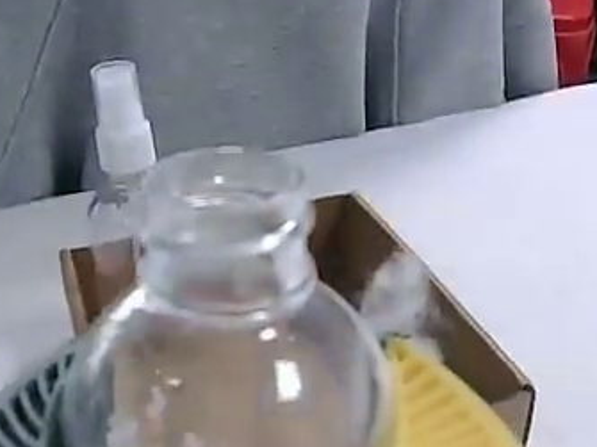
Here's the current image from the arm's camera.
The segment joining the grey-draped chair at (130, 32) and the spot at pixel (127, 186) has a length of 18cm.
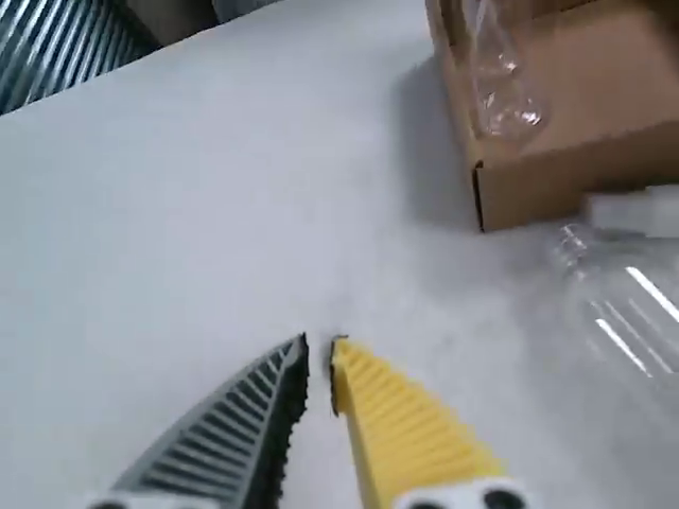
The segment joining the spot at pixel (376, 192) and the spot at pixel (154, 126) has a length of 22cm.
